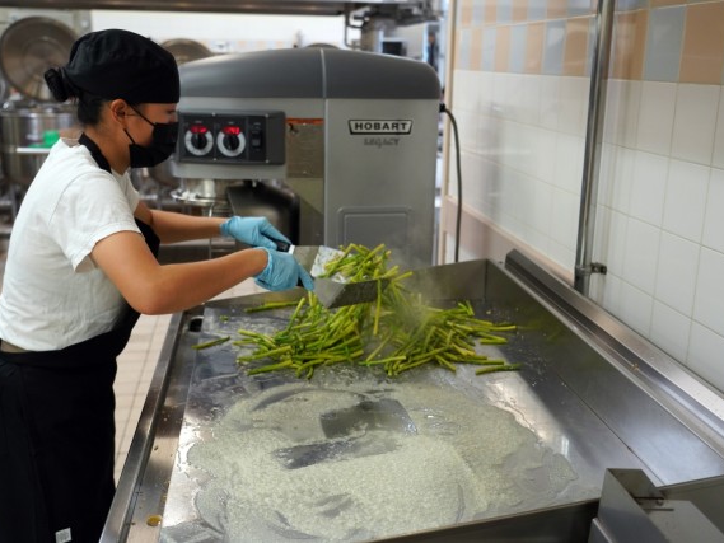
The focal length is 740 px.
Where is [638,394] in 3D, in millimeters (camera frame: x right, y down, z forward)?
(517, 231, 1388)

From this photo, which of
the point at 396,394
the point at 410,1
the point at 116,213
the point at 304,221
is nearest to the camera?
the point at 116,213

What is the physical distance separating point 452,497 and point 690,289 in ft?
2.36

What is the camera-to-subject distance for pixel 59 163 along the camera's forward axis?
4.82ft

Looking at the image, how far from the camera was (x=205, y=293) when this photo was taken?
1.46 metres

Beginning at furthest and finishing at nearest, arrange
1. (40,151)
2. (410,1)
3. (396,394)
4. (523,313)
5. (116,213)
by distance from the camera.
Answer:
(40,151)
(410,1)
(523,313)
(396,394)
(116,213)

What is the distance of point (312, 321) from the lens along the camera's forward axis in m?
1.89

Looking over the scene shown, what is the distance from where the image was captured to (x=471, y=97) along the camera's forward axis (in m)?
2.87

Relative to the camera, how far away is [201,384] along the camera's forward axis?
163 centimetres

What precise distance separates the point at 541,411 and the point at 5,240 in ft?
18.2

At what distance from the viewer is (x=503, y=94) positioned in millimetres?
2555

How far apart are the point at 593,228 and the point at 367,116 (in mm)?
763

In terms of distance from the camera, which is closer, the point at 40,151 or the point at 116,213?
the point at 116,213

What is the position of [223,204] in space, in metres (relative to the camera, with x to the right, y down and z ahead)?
(-0.44, -0.21, 2.34)

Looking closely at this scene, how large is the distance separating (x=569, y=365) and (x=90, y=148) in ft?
3.71

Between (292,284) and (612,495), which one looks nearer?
(612,495)

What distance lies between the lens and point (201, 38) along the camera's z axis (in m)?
7.43

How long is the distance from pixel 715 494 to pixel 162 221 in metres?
1.44

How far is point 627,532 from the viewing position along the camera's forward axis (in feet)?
3.36

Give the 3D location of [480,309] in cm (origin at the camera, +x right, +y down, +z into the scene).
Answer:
(34, 11, 211)

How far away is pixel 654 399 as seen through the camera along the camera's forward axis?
1332mm

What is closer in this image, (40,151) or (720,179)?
(720,179)

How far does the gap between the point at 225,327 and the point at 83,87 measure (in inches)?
28.8
